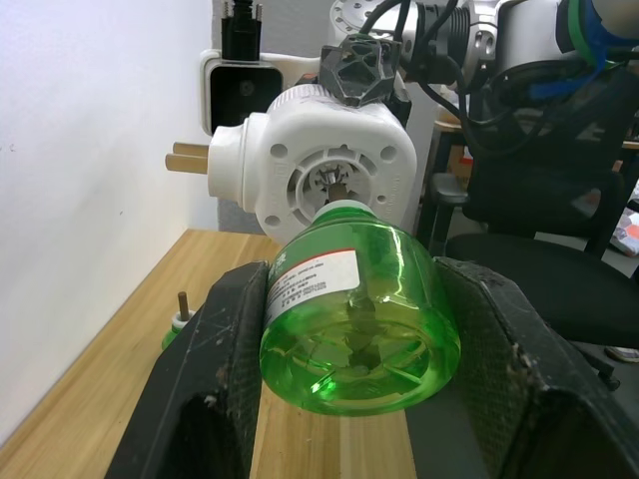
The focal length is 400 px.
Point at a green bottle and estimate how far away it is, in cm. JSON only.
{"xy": [360, 339], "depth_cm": 7.7}
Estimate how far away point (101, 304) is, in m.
0.389
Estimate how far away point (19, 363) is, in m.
0.288
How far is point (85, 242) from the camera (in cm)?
36.0
